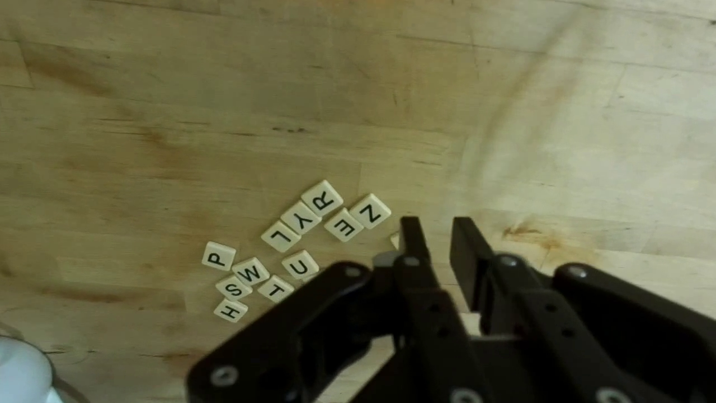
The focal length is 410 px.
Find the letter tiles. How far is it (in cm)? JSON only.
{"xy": [322, 198], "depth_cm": 24.3}
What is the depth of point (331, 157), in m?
0.233
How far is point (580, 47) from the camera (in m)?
0.198
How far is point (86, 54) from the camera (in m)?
0.202
